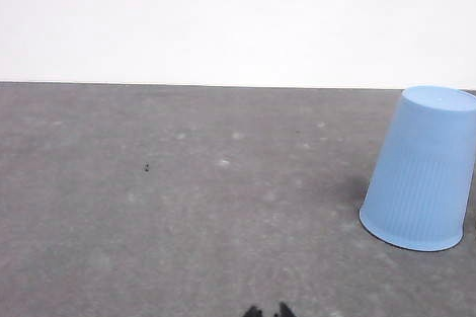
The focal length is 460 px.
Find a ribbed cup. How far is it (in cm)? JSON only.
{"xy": [413, 208], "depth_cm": 35.1}
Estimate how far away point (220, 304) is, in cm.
30.1
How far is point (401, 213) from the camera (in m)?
0.357
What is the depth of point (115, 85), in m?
0.683
